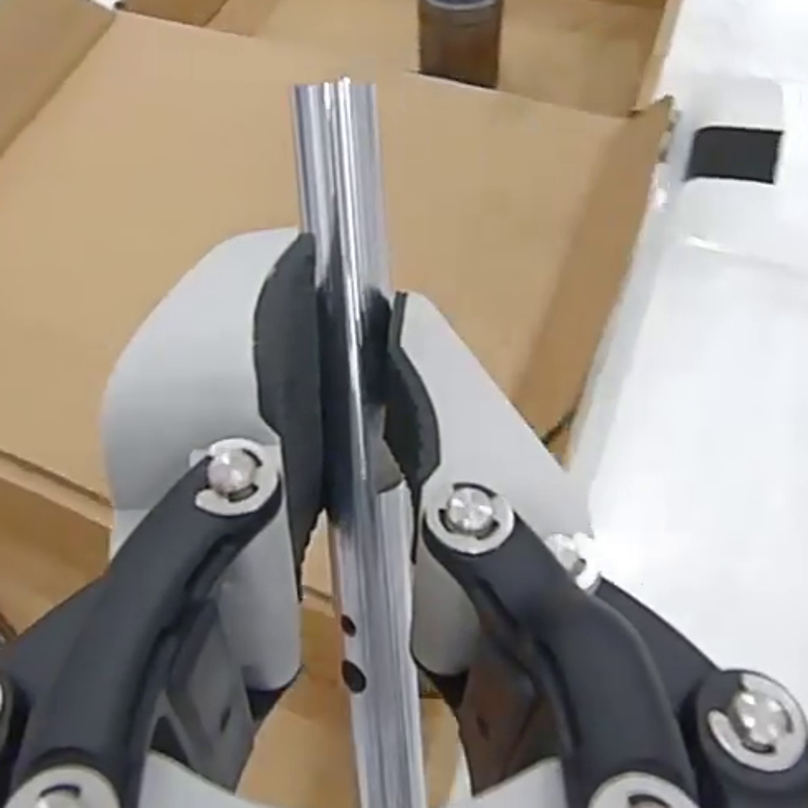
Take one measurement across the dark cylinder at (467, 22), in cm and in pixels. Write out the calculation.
Real span ≈ 4.8 cm
Edge pixels: (418, 19), (501, 25)
Span in the image = √((501 − 418)² + (25 − 19)²) = 83 px
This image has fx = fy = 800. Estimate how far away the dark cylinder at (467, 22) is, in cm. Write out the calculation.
Distance from the camera = focal length × real span / span in the image = 800 × 4.8 / 83 = 46.3 cm
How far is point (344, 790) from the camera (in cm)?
28.4
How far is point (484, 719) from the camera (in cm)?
8.4
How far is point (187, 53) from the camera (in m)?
0.449
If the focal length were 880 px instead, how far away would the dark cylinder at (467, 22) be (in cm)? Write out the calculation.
Distance from the camera = focal length × real span / span in the image = 880 × 4.8 / 83 = 50.9 cm
